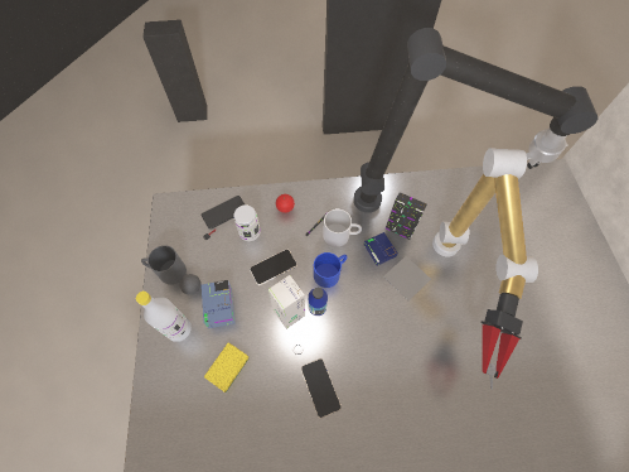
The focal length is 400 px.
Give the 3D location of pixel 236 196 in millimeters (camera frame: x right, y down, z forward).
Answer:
(-279, -142, 1423)

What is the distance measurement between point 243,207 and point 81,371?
1381 millimetres

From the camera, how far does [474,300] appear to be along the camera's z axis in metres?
1.270

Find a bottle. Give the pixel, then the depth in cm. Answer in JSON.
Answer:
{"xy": [317, 302], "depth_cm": 114.8}

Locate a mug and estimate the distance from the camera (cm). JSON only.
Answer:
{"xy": [338, 225], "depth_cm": 138.0}

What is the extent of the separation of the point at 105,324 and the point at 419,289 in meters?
1.643

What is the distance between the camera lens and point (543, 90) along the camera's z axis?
2.976 feet

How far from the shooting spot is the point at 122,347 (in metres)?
2.029

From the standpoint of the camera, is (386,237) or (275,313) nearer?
(275,313)

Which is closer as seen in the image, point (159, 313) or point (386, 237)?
point (159, 313)

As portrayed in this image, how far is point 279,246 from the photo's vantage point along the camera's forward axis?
4.416 feet

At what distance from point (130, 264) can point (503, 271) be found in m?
1.926

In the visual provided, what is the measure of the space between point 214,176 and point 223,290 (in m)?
1.446

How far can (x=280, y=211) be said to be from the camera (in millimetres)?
1377

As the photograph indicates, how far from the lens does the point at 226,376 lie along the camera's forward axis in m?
1.138

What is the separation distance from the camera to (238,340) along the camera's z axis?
120.8 cm

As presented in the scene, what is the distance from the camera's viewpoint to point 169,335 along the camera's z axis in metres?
1.130

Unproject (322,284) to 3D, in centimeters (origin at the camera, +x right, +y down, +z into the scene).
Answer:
(2.2, 15.0, 126.5)

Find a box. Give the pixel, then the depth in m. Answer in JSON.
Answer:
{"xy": [380, 249], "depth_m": 1.315}

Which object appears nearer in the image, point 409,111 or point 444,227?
point 409,111
